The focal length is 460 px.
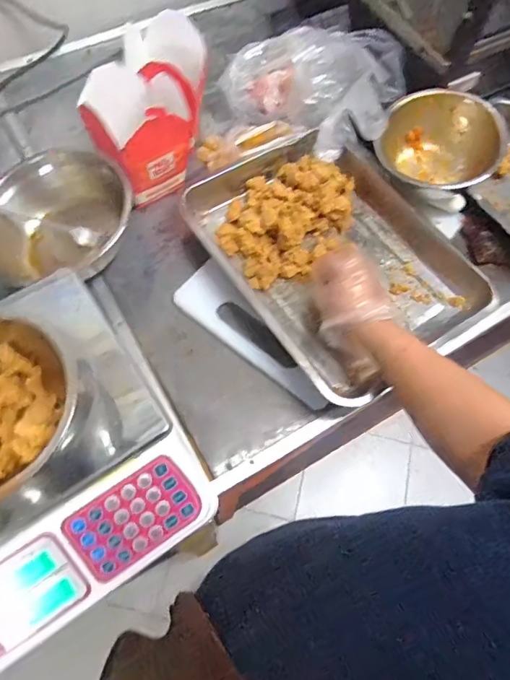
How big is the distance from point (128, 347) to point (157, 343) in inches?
1.41

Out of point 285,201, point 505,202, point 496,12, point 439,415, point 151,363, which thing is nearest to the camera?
point 439,415

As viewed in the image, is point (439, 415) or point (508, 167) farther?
point (508, 167)

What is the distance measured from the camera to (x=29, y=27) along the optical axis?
2.896 feet

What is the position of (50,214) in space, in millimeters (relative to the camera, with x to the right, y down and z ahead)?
(-278, -172, 634)

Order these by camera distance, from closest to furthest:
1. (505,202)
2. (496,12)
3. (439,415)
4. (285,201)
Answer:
1. (439,415)
2. (285,201)
3. (505,202)
4. (496,12)

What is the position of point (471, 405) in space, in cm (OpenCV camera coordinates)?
(19.4, 5.9, 41.6)

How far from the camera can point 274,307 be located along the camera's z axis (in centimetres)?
62.2

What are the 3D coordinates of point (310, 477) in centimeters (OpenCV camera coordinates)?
(15.9, 39.6, 133.7)

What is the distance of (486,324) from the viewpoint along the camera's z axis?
0.72 m

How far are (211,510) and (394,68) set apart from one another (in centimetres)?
68.9

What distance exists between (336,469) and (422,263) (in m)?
0.84

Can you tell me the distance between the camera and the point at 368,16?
30.01 inches

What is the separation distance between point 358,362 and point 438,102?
0.41m

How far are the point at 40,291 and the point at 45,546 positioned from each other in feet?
0.83

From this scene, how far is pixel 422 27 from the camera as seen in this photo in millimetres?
693

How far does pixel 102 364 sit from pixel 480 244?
562 millimetres

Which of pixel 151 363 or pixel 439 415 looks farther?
pixel 151 363

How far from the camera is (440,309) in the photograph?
2.103ft

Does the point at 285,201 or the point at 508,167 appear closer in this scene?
the point at 285,201

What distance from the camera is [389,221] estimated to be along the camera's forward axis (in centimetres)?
68.7

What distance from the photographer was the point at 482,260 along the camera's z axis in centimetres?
68.6

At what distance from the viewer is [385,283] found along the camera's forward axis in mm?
650
